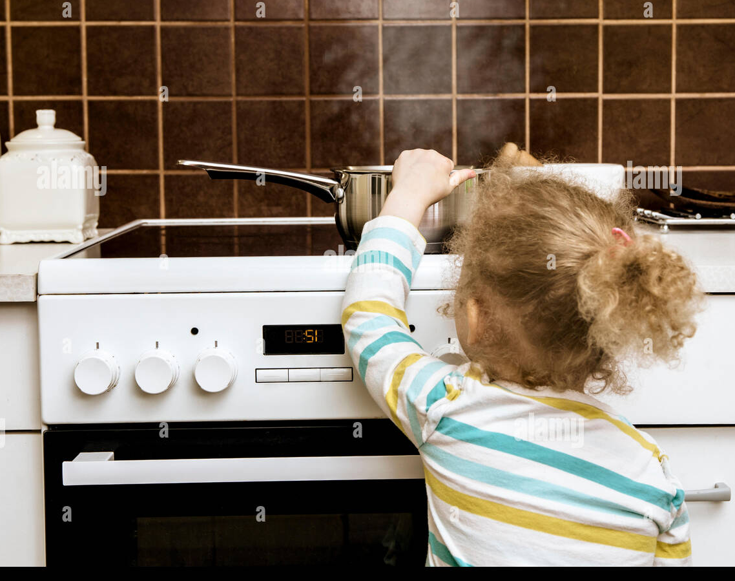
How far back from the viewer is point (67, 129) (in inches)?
64.5

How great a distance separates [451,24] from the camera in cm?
163

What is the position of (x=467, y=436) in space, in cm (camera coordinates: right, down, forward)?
(10, 14, 81)

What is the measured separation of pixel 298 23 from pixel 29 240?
0.67 metres

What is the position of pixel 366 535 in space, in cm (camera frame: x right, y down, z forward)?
(0, 30, 104)

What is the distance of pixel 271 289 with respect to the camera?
0.98m

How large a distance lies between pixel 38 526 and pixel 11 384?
18 centimetres

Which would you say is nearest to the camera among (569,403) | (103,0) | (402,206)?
(569,403)

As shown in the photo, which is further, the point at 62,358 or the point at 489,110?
the point at 489,110

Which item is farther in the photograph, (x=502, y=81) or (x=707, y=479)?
(x=502, y=81)

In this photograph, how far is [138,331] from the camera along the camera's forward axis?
980mm

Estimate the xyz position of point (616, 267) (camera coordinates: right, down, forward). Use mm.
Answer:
(214, -19, 733)

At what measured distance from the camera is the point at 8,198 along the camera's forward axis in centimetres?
127

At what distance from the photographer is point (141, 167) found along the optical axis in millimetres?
1653

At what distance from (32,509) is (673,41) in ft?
4.58

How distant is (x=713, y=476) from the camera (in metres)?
1.05

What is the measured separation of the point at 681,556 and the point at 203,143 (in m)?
1.15

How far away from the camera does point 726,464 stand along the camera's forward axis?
1047 millimetres

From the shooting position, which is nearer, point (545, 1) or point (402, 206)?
point (402, 206)

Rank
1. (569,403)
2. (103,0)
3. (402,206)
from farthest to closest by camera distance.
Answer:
1. (103,0)
2. (402,206)
3. (569,403)

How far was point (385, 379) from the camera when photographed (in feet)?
2.85

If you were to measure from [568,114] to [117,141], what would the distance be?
87 cm

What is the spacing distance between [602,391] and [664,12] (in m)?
1.03
